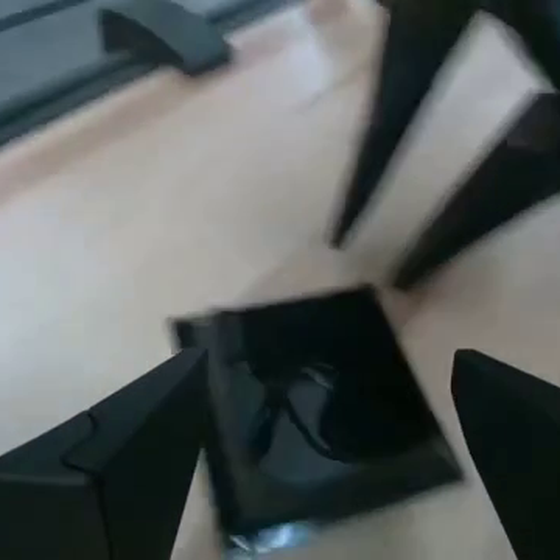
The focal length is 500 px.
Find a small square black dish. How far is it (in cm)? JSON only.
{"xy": [325, 444], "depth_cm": 12.0}
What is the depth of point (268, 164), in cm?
18.3
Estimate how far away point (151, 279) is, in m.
0.146
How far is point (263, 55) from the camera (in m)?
0.226
